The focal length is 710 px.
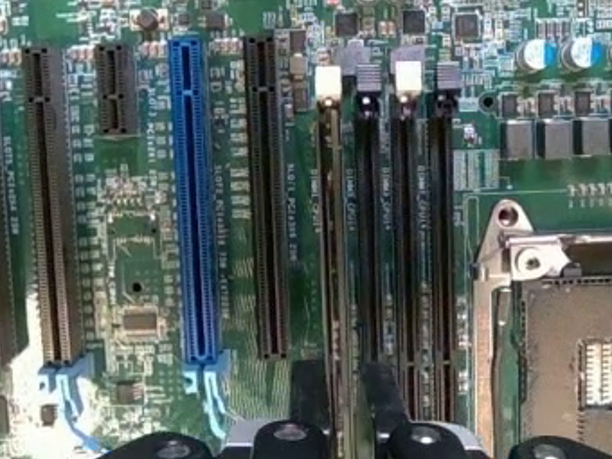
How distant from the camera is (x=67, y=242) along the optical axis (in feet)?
0.666

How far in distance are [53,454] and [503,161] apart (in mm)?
160

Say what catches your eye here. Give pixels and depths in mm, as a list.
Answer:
- CPU socket (609, 359): 209 mm
- ram (335, 283): 205 mm
- white latch (326, 80): 182 mm

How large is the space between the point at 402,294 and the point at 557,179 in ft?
0.181

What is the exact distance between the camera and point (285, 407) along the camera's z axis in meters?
0.213

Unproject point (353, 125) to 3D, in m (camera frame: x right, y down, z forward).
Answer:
(0.013, -0.029, 0.198)

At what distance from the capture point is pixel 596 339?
208 millimetres

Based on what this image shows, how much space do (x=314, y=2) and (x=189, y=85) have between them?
0.138 ft

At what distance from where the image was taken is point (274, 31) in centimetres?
19.8

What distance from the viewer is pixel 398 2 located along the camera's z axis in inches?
7.71

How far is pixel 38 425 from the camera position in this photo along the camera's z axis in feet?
0.705

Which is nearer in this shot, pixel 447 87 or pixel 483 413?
pixel 447 87

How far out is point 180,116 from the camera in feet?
0.639

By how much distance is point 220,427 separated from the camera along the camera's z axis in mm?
213

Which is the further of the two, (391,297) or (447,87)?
(391,297)

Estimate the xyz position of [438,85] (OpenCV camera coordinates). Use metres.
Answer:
(0.035, -0.038, 0.184)

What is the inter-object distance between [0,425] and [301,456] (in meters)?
0.143
